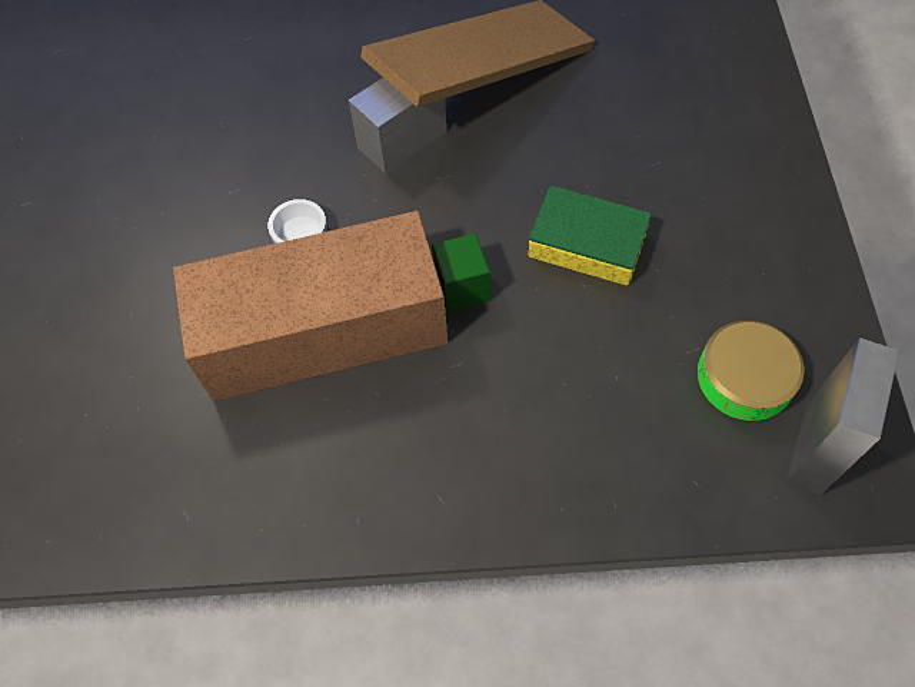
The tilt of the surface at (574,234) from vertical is 90 degrees.
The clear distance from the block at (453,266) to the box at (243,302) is 0.6 cm.
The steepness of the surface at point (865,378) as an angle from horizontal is 0 degrees.
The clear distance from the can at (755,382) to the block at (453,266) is 19.9 cm.
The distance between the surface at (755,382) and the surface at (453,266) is 27.9 cm.
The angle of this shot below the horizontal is 62 degrees.
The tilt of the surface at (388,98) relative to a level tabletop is 0 degrees.
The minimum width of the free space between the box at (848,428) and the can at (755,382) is 1.4 cm.
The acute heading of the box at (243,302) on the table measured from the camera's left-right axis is 15 degrees.
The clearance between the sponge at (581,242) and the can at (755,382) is 9.4 cm.
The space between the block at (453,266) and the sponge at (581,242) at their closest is 5.0 cm.
